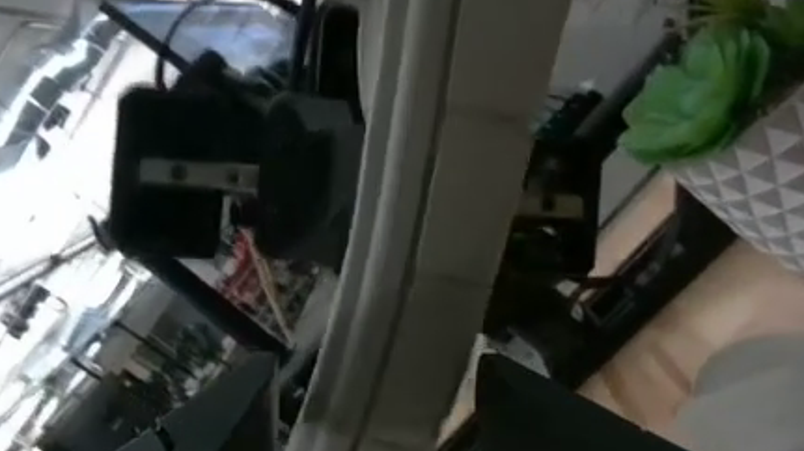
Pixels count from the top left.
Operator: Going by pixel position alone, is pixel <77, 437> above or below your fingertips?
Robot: below
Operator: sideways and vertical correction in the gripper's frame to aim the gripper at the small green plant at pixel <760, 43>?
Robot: right by 227 millimeters, up by 61 millimeters
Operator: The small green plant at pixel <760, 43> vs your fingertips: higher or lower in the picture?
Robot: higher
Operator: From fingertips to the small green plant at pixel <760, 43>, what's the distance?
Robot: 347 millimeters
